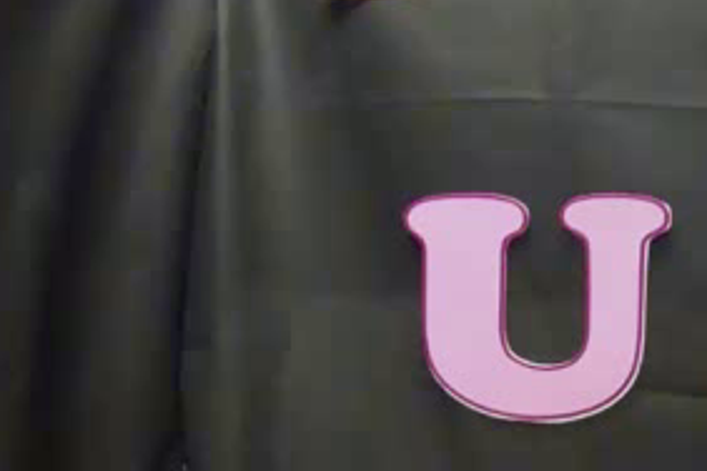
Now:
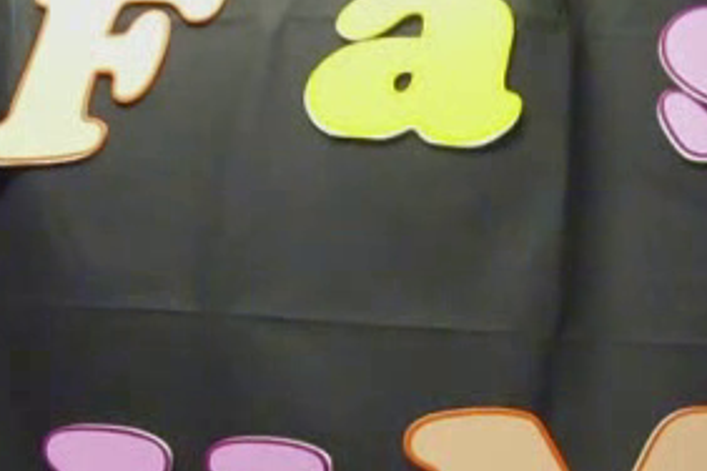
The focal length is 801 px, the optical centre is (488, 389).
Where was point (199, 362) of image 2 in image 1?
[550, 139]
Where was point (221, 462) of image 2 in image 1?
[574, 215]
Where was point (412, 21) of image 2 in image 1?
out of view
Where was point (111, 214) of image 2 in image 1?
[458, 29]
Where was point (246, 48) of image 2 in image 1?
out of view
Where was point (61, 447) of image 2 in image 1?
[422, 214]
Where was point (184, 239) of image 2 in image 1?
[528, 47]
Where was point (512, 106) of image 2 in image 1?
out of view
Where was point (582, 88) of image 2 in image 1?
out of view
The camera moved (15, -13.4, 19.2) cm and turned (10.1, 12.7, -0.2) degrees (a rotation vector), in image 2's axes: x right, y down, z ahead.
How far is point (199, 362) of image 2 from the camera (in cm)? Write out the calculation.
Match in image 1: (550, 139)
Lens distortion: too large to triangulate
Depth ≈ 73.9 cm
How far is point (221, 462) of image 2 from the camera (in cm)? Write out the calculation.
Match in image 1: (574, 215)
Lens distortion: too large to triangulate
Depth ≈ 72.0 cm
